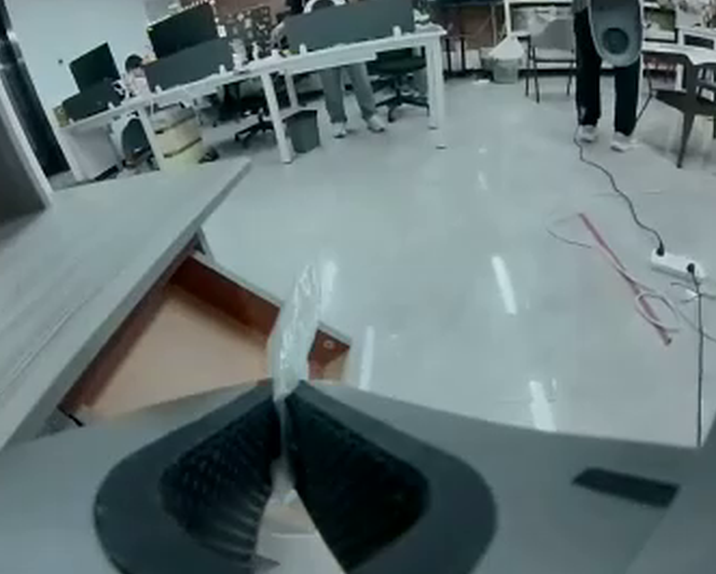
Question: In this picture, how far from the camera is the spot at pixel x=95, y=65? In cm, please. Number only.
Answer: 178.1

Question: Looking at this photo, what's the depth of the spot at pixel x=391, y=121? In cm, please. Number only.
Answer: 279.1

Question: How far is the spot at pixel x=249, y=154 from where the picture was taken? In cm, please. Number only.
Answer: 267.0

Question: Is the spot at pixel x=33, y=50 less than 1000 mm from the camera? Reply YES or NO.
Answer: NO

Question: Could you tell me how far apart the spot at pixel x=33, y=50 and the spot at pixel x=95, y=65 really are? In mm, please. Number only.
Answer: 924

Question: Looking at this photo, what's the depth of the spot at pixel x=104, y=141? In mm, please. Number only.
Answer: 2722

